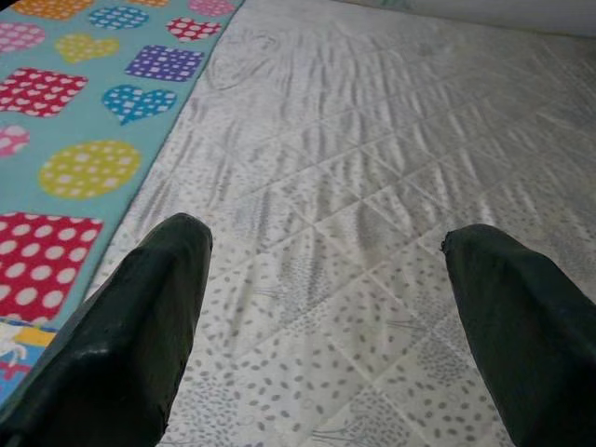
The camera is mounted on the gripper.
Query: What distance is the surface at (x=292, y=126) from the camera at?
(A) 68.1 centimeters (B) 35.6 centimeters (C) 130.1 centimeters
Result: (A) 68.1 centimeters
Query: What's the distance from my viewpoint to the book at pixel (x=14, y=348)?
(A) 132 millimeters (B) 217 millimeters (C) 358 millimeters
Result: (C) 358 millimeters
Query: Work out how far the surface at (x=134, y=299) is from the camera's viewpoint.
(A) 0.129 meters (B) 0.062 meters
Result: (B) 0.062 meters
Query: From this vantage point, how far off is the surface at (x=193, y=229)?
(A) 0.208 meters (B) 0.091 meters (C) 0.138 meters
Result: (B) 0.091 meters
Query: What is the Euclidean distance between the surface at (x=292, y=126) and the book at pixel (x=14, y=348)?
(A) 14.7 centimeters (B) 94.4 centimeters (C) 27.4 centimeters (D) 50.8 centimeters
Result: (D) 50.8 centimeters
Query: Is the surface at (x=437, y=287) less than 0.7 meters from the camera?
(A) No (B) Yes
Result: (B) Yes
